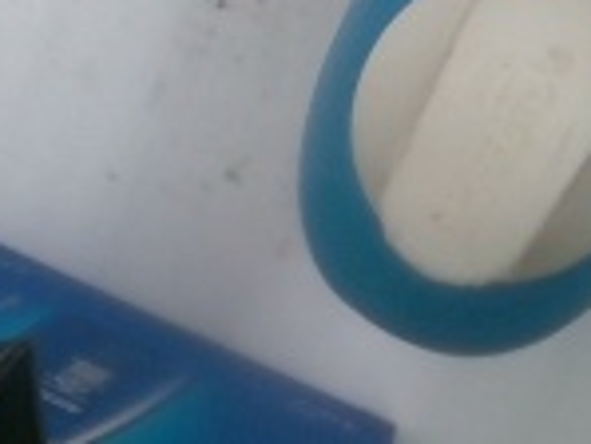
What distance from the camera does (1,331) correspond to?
33.2 cm

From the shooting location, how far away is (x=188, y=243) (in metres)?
0.418

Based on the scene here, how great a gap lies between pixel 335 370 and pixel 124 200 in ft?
0.426

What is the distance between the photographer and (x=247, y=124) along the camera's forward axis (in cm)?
40.7

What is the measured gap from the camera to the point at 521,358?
1.302 ft

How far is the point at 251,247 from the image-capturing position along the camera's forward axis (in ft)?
1.355

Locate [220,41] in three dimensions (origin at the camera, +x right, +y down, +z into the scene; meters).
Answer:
(-0.034, -0.081, 0.405)

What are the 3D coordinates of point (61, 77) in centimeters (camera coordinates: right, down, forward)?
(-10.9, -6.6, 41.8)

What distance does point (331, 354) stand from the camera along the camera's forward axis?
0.412 m

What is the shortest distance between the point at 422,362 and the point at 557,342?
2.51 inches

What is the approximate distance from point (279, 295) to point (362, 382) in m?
0.058

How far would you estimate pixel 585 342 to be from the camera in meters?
0.392

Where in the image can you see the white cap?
(509, 120)

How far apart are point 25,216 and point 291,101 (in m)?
0.142

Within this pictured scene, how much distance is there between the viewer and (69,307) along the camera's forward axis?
0.385 meters
